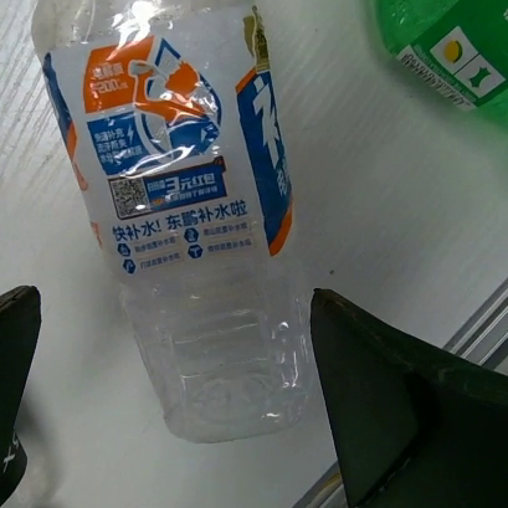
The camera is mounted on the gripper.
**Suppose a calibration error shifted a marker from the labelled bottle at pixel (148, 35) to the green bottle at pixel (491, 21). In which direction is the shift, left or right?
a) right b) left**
a

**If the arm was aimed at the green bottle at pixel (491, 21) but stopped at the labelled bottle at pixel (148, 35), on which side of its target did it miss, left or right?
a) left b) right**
a

